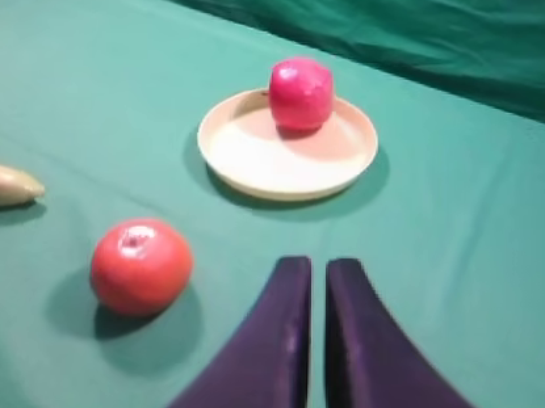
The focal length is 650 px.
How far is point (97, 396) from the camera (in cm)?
44.5
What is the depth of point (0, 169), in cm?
57.6
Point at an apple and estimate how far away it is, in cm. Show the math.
Location: (141, 264)
Opposite edges: (105, 234), (172, 300)
Apparent size = sqrt((172 - 105)^2 + (300 - 234)^2) = 94 px
True size: about 7.1 cm
Depth = focal length * true size / apparent size = 650 * 7.1 / 94 = 49.1 cm
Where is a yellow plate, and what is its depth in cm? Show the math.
Location: (267, 164)
Opposite edges: (199, 137), (374, 156)
Apparent size = sqrt((374 - 199)^2 + (156 - 137)^2) = 176 px
True size: about 17.9 cm
Depth = focal length * true size / apparent size = 650 * 17.9 / 176 = 66.1 cm
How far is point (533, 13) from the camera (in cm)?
72.5
